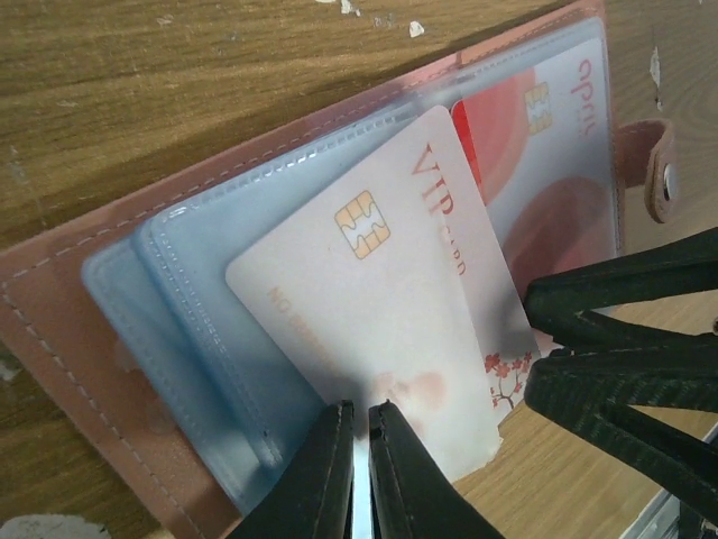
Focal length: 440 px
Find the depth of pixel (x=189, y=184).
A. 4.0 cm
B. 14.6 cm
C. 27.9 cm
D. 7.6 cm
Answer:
D
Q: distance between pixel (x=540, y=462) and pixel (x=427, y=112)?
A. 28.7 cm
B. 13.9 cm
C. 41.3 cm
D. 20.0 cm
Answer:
B
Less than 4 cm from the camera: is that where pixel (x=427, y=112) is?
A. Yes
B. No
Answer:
B
